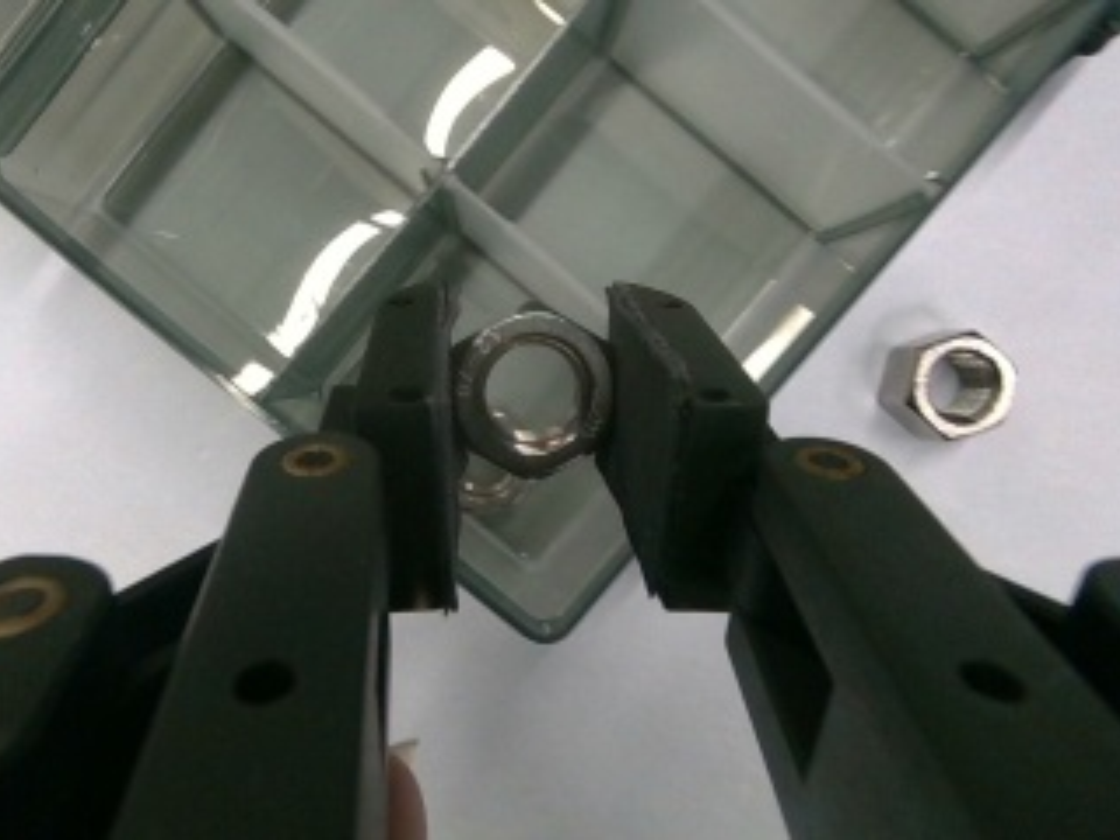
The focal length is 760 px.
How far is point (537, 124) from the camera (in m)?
0.157
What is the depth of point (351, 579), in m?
0.064
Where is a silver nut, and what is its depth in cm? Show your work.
Location: (957, 355)
Endpoints: (948, 334), (948, 439)
Apparent span = 439 - 334 = 105 px
True span ≈ 2.1 cm
Distance from the camera = focal length × true span / apparent span = 760 × 2.1 / 105 = 15.2 cm
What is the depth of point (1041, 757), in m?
0.049
